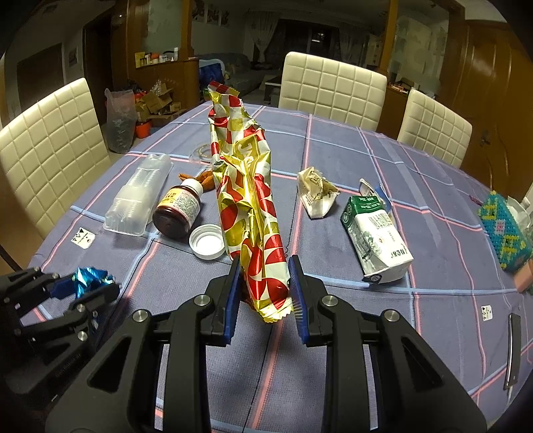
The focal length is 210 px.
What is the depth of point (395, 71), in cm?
156.3
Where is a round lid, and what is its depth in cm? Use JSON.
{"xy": [206, 241], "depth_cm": 21.4}
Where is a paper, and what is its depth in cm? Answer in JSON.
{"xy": [317, 193], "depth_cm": 25.6}
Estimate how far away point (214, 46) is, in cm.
317.2
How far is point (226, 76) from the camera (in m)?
2.510
